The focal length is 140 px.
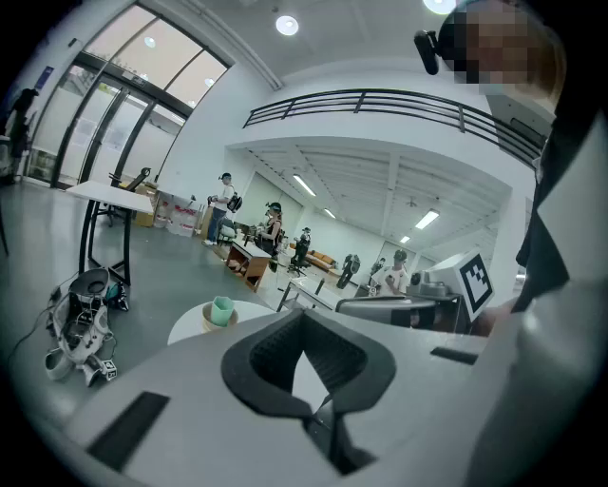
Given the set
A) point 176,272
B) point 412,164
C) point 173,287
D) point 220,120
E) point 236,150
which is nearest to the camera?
point 173,287

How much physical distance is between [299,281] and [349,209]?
4.351m

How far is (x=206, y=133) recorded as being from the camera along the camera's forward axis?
8.619ft

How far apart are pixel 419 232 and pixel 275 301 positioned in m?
4.779

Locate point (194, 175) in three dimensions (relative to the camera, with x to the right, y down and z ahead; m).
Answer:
(-2.681, -1.617, 2.850)

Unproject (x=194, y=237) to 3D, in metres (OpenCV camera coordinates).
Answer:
(-2.478, -0.085, 2.807)

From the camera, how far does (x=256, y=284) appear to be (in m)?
2.415

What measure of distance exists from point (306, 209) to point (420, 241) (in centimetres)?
474.1

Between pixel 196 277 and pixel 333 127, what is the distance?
274.8 centimetres

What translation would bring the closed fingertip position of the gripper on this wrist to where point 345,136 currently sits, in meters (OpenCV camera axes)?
(0.532, -1.398, 1.454)

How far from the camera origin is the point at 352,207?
192.91 inches

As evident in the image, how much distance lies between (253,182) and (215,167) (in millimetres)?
1372

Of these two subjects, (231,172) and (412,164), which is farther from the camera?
(231,172)

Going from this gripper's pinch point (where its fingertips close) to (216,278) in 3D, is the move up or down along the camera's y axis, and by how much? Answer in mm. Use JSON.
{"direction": "down", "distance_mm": 473}

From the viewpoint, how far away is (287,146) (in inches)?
105.39

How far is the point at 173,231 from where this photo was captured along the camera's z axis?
234.3 centimetres

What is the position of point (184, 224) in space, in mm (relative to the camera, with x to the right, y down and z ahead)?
(-2470, -356, 2484)

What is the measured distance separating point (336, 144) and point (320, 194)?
10.249 ft

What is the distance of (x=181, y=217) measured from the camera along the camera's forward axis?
241.5 centimetres

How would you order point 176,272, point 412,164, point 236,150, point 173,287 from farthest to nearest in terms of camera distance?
1. point 236,150
2. point 412,164
3. point 176,272
4. point 173,287

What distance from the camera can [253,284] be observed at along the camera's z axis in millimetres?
2466

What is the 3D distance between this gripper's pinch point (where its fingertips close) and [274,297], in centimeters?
269.7

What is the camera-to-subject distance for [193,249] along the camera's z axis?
2.238 meters

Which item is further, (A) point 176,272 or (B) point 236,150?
(B) point 236,150

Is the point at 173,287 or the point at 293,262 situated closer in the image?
the point at 173,287

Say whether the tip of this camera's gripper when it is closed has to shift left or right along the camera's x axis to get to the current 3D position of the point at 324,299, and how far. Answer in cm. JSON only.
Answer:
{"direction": "right", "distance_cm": 22.6}

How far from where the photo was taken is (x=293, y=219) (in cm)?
639.5
